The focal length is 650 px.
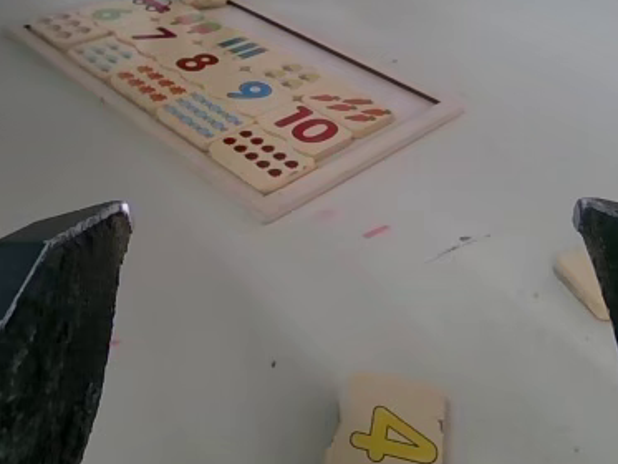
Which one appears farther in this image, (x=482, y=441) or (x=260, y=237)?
(x=260, y=237)

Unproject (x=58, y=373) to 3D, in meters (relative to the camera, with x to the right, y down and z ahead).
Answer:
(-0.028, 0.016, 0.074)

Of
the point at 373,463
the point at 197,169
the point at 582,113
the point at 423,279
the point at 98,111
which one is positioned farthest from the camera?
the point at 582,113

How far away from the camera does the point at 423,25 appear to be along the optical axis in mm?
374

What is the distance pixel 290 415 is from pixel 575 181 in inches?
6.35

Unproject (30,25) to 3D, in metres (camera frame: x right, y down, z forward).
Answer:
(-0.144, -0.107, 0.324)

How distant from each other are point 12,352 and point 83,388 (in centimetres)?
2.0

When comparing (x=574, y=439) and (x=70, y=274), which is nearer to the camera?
(x=70, y=274)

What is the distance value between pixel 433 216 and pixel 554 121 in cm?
10.2

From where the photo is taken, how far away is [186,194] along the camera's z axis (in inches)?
9.31

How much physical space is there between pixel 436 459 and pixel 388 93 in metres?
0.190

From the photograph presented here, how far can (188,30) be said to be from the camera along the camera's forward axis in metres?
0.332

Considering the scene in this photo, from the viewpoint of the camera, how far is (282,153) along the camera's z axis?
0.835ft

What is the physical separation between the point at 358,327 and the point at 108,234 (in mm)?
114

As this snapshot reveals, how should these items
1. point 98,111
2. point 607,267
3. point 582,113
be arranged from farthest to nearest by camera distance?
point 582,113 → point 98,111 → point 607,267

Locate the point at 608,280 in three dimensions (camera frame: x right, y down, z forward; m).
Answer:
(0.044, 0.007, 0.097)

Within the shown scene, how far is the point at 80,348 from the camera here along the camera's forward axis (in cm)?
8.1

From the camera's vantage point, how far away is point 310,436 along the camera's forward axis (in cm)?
16.7

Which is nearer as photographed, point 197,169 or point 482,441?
point 482,441

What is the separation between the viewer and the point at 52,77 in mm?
292

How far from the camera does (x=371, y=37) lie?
0.355 m

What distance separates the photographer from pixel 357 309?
20.2cm

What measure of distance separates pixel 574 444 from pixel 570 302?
5.3 cm
